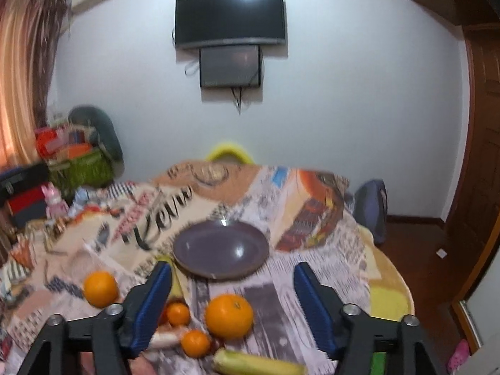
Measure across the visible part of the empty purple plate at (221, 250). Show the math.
Actual size ≈ 18.8 cm
Edge pixels: (172, 252), (269, 247)
Apparent size = √((269 - 172)² + (252 - 247)²) = 97 px
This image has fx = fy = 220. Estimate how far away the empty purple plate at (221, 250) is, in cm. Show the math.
Depth = focal length · actual size / apparent size = 220 · 18.8 / 97 = 42.6 cm
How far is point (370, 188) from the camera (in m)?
1.301
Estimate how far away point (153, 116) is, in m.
1.438
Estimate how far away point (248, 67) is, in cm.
114.4
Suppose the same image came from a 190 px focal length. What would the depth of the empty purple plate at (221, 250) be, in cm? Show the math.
Depth = focal length · actual size / apparent size = 190 · 18.8 / 97 = 36.8 cm
